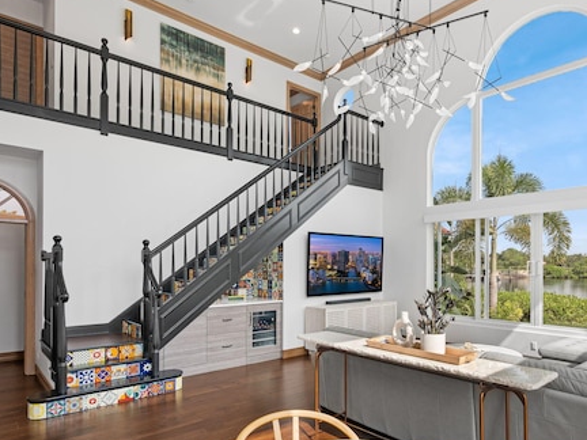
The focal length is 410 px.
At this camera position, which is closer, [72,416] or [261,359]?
[72,416]

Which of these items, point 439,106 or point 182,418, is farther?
point 439,106

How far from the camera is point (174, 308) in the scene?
4.92m

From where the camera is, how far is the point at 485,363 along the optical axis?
247cm

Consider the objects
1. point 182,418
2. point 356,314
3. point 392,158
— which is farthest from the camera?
point 392,158

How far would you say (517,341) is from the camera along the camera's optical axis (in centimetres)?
541

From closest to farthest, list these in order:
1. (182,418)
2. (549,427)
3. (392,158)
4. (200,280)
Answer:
(549,427)
(182,418)
(200,280)
(392,158)

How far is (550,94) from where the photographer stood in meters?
5.71

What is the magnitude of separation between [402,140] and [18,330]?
6.88 metres

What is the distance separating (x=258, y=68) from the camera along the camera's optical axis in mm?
8455

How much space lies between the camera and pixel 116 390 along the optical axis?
430cm

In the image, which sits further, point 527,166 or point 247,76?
point 247,76

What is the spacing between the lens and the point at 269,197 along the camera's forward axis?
7.40 m

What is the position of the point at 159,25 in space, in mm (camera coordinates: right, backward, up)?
(-2081, -7360, 3086)

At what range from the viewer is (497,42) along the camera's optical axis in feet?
20.4

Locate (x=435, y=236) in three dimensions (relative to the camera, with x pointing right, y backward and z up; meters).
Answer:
(2.48, -6.92, -0.30)

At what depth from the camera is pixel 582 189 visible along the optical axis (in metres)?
5.04

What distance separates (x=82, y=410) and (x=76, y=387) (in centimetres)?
27

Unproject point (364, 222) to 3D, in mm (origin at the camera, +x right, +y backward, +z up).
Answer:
(1335, -7510, -53)

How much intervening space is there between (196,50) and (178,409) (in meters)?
5.98

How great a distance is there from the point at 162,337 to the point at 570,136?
5.86 metres

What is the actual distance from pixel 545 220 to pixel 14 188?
7037 mm

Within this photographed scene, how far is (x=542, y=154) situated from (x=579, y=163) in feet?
1.80
